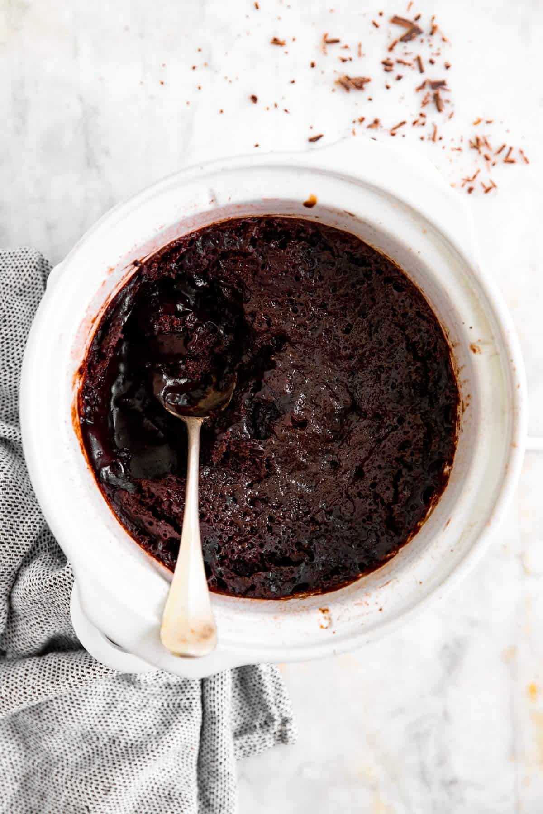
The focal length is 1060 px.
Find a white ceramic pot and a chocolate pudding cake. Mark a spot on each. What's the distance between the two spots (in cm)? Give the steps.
White ceramic pot: at (472, 334), depth ≈ 52.8 cm
Chocolate pudding cake: at (287, 411), depth ≈ 55.8 cm
Offset across the image ≈ 10.0 cm
Depth offset = 55.8 - 52.8 = 3.0 cm
Distance = √(offset across the image² + depth offset²) = √(10.0² + 3.0²) = 10.4 cm
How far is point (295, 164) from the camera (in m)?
0.504
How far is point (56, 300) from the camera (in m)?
0.511
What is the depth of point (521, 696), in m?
0.672
